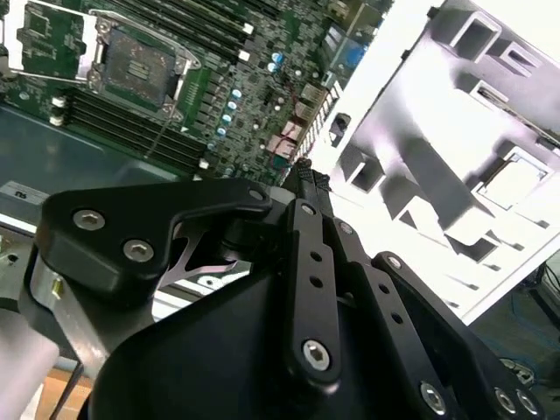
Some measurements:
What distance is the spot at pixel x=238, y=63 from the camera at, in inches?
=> Maybe 12.5 inches.
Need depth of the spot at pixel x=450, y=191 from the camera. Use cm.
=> It's roughly 27.9 centimetres from the lens.
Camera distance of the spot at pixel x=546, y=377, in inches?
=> Roughly 76.6 inches from the viewpoint.
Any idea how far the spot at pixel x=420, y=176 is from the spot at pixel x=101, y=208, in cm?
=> Roughly 31.3 centimetres in a straight line.
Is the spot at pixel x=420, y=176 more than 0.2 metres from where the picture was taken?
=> yes
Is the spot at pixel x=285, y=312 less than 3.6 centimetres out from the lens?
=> no
